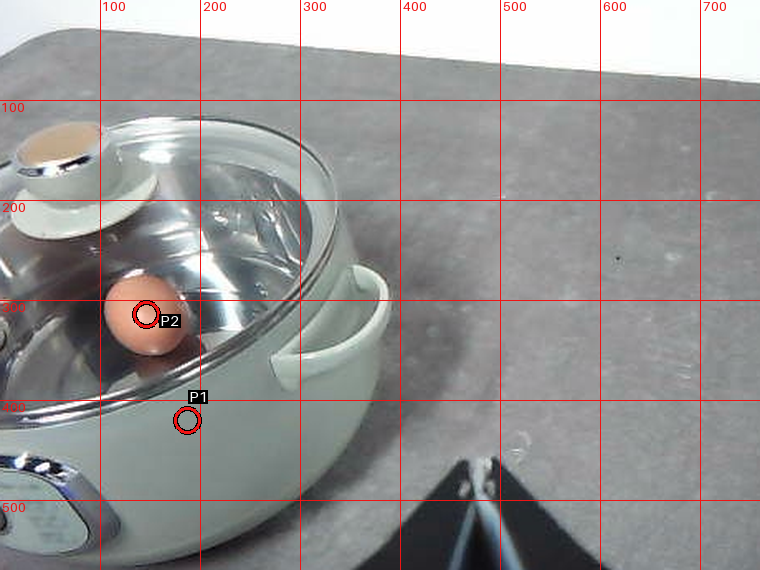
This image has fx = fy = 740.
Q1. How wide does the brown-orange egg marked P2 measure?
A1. 1.9 in

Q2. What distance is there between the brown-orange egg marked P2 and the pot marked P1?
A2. 4.8 in

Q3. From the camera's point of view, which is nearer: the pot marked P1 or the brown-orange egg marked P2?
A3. the pot

